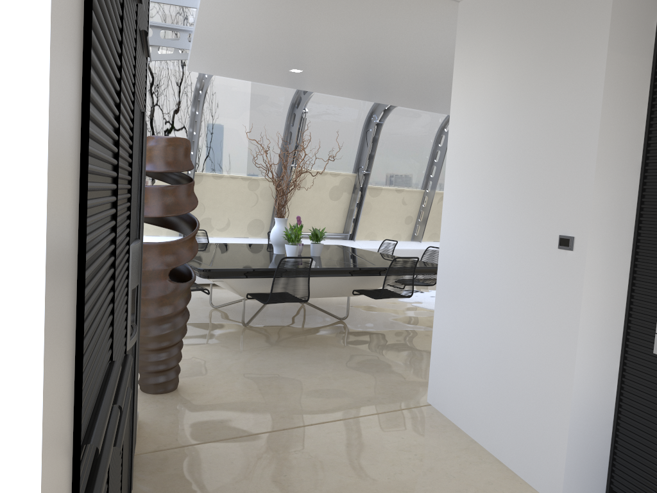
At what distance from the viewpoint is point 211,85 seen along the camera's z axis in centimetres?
821

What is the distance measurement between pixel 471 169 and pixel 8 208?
3430 mm

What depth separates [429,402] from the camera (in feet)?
13.9

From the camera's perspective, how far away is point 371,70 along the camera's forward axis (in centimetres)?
631

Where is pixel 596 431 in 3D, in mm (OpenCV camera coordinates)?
(1346, 930, 2858)

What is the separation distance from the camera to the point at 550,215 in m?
2.99

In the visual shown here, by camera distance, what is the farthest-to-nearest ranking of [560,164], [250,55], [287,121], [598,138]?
[287,121], [250,55], [560,164], [598,138]

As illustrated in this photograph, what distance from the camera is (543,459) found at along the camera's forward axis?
2976 mm

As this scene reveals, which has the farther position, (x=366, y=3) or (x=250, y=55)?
(x=250, y=55)

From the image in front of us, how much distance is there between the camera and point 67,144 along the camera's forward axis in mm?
772

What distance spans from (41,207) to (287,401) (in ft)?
11.9

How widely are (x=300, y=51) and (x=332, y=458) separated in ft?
13.0

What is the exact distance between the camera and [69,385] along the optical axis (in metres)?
0.87

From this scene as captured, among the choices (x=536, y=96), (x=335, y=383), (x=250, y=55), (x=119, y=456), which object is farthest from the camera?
(x=250, y=55)

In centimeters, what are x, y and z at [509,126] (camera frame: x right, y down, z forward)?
(107, -71, 337)

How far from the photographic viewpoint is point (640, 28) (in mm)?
2693

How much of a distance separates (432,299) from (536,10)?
6026mm

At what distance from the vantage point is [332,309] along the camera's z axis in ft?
24.7

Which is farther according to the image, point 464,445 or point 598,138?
point 464,445

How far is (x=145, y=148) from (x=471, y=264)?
7.01 ft

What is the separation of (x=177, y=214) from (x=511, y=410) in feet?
8.10

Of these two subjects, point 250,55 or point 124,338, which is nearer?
point 124,338

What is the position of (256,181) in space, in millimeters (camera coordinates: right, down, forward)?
(-1162, -1048, 9156)
